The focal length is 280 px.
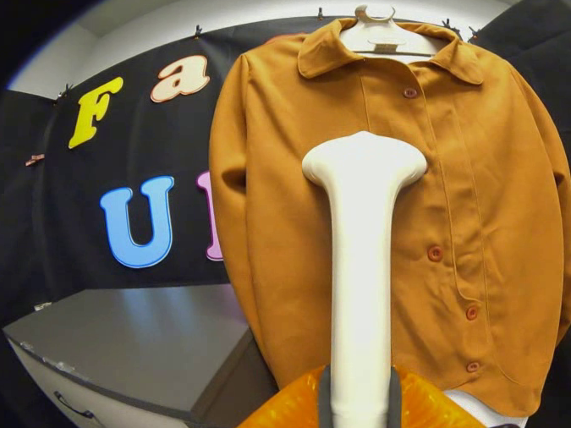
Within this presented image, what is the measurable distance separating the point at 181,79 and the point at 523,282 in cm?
118.6

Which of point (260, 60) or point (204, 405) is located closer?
point (204, 405)

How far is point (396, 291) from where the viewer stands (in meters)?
0.24

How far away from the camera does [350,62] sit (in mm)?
268

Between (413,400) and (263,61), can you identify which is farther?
(263,61)

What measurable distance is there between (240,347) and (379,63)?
0.37m

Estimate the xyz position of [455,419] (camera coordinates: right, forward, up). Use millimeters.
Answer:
(54, 57, -82)

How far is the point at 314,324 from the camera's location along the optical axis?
0.24 metres

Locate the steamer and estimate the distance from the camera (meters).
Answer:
(361, 274), 0.128 meters

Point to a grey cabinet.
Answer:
(136, 350)

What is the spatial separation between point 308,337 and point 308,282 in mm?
62

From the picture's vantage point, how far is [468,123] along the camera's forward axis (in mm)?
247

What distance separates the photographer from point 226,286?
421mm

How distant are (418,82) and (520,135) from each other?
0.14 meters

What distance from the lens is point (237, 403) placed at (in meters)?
0.18

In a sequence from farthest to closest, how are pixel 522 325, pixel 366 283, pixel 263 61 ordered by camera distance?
pixel 263 61 > pixel 522 325 > pixel 366 283

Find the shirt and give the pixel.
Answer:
[399,215]

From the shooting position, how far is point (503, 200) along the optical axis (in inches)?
9.09

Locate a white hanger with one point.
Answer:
(379,34)

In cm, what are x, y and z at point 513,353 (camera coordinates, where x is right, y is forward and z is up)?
(25.2, 19.6, -18.0)

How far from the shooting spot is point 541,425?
11.50 inches
